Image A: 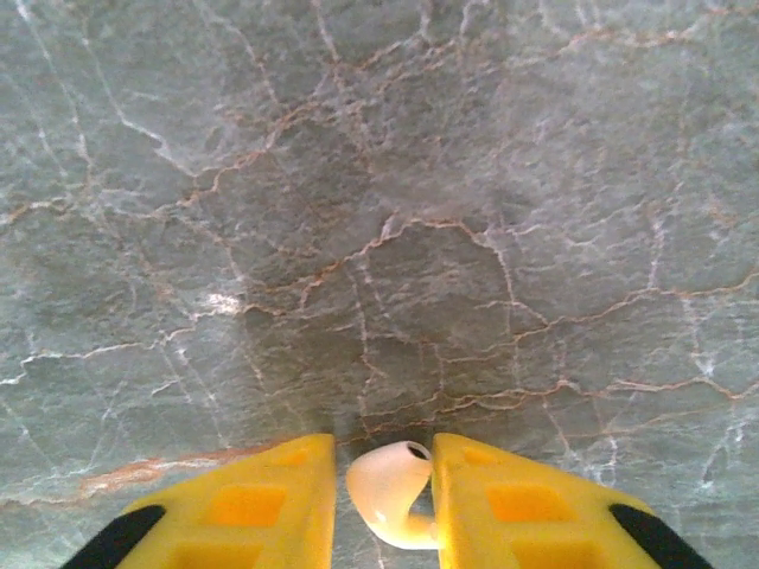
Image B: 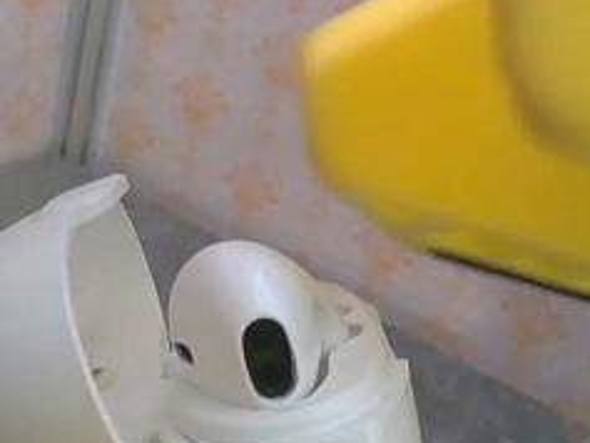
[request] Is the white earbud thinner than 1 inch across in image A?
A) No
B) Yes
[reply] B)
